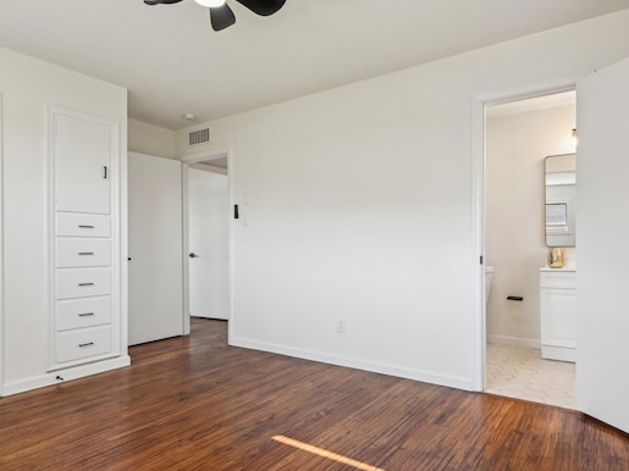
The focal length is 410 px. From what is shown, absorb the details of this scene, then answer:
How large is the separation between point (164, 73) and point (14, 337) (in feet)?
7.77

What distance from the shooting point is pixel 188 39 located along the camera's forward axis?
293 centimetres

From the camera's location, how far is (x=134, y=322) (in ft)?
14.8

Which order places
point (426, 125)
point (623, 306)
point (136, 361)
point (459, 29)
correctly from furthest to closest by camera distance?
point (136, 361) > point (426, 125) > point (459, 29) > point (623, 306)

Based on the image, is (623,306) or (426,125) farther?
(426,125)

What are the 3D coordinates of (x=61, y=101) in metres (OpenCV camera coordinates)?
(-2.06, -1.09, 3.45)

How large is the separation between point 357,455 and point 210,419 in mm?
987

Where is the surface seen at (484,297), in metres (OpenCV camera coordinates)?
(1.27, 0.46, 2.98)

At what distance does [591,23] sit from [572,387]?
255 centimetres

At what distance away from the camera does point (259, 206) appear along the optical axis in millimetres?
4318

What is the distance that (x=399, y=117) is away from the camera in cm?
338

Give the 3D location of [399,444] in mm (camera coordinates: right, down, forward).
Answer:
(463, 1130, 2165)

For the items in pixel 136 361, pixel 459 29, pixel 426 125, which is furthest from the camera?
pixel 136 361

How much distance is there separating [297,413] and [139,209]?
307 cm

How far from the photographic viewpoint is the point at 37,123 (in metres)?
3.30

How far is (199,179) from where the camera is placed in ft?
20.4

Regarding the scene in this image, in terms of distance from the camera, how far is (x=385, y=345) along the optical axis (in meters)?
3.42

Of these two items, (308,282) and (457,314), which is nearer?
(457,314)

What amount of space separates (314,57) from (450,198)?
4.93 ft

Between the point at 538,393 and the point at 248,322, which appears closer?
the point at 538,393

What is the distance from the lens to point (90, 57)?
325 cm

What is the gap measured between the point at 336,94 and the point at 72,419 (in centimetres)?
321

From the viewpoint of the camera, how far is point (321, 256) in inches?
151
